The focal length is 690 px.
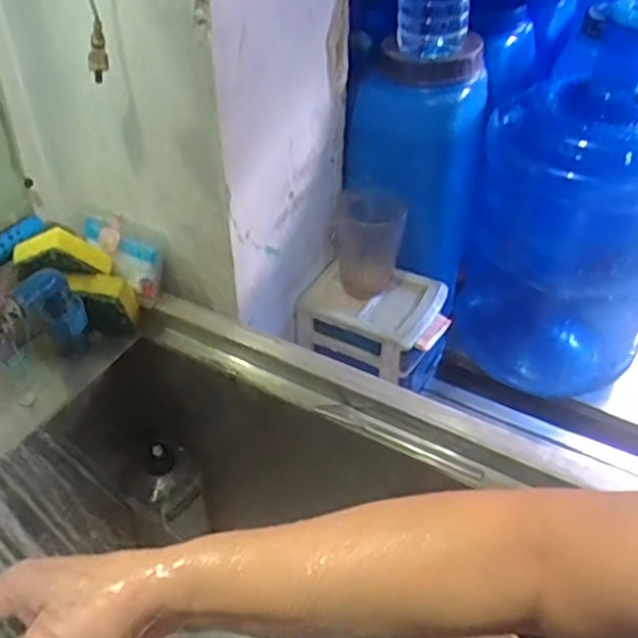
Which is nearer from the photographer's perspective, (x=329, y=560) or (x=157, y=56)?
(x=329, y=560)

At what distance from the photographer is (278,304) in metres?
0.892

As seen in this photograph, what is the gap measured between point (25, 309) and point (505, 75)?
0.723 metres

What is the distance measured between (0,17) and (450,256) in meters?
0.640

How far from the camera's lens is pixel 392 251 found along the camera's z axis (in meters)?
0.925

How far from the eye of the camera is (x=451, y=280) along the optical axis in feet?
3.423

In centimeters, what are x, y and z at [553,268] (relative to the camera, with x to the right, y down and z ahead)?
(30.5, -6.6, 92.1)

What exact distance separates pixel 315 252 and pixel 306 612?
0.594 metres

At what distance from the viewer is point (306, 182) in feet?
2.751

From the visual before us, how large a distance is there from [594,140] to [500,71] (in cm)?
24.1

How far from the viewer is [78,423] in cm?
73.5

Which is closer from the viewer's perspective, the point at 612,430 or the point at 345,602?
the point at 345,602

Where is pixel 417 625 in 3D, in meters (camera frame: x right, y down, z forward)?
(0.052, 0.161, 0.371)

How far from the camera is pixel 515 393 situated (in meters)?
1.043

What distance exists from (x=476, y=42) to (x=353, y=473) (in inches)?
26.75

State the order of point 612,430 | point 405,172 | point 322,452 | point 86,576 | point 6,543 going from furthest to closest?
point 322,452 > point 612,430 > point 405,172 > point 6,543 > point 86,576

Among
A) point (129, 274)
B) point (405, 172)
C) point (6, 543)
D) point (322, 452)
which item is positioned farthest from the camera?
point (322, 452)

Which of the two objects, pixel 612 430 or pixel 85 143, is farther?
pixel 612 430

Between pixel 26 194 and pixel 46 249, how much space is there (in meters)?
0.110

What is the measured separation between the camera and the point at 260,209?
0.761m

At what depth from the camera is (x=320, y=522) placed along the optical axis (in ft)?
1.291

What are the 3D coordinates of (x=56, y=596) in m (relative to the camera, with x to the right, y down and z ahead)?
(-0.137, 0.145, 0.358)

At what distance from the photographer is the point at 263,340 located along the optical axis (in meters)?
0.731
